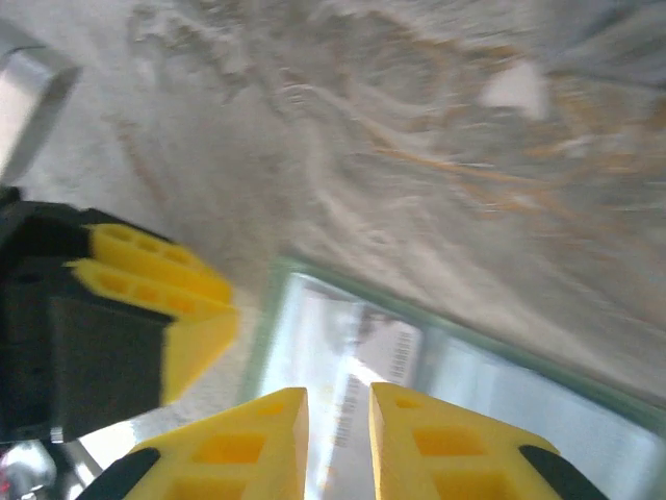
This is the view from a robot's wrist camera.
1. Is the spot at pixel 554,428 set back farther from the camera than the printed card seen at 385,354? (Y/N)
N
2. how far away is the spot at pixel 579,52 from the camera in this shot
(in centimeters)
approximately 12.7 centimeters
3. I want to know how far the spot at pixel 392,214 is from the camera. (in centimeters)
approximately 16.1 centimeters
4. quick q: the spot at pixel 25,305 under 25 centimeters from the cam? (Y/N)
Y
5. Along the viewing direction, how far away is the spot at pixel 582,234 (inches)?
approximately 5.1 inches
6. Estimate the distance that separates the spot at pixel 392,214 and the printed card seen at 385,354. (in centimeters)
approximately 5.7 centimeters
